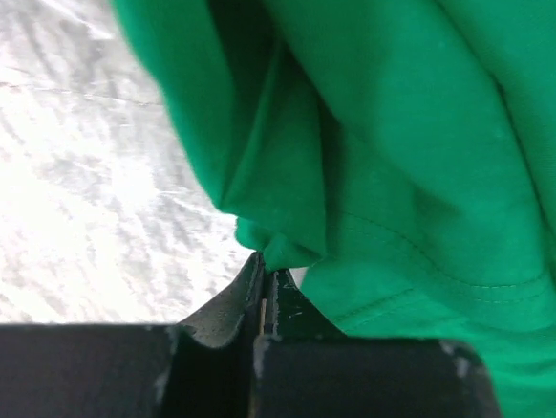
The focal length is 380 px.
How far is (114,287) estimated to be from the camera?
0.183 meters

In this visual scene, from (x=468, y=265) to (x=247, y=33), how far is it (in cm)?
9.4

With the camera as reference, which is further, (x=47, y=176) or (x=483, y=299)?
(x=47, y=176)

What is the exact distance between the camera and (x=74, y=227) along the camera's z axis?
0.552 feet

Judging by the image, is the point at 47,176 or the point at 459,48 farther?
the point at 47,176

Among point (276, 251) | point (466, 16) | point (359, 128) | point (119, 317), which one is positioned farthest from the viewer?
point (119, 317)

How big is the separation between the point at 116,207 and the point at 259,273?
3.03 inches

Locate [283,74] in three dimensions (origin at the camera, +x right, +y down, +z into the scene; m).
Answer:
(0.002, -0.039, 0.110)

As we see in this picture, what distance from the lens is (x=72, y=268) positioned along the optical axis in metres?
0.181

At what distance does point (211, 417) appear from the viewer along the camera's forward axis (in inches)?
2.09

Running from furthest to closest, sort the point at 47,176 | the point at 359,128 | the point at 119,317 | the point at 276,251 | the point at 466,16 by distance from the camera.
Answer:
1. the point at 119,317
2. the point at 47,176
3. the point at 276,251
4. the point at 359,128
5. the point at 466,16

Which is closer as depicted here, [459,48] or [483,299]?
[459,48]

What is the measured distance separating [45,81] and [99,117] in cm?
2.2

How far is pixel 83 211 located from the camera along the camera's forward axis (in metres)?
0.163

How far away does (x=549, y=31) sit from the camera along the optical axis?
0.076 m

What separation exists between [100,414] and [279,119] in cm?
9.6

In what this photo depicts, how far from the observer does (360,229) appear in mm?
135

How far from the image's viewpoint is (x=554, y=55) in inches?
3.05

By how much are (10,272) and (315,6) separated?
0.193m

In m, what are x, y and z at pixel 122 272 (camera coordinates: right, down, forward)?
(-0.074, 0.030, 0.178)

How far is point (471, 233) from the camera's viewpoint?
10.6 cm

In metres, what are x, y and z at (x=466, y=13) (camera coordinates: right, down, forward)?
(0.040, -0.041, 0.078)

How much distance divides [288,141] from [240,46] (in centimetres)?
3.0
